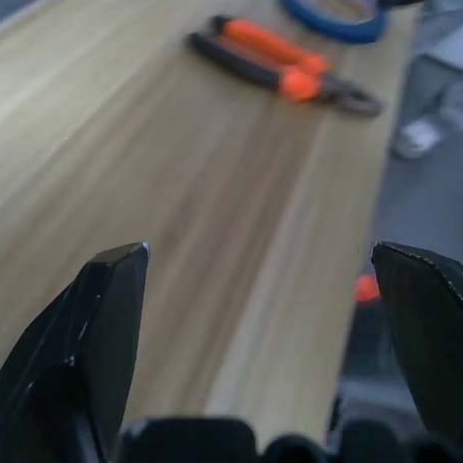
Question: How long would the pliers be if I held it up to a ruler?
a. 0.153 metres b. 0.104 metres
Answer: a.

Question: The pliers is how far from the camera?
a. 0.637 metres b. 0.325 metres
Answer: b.

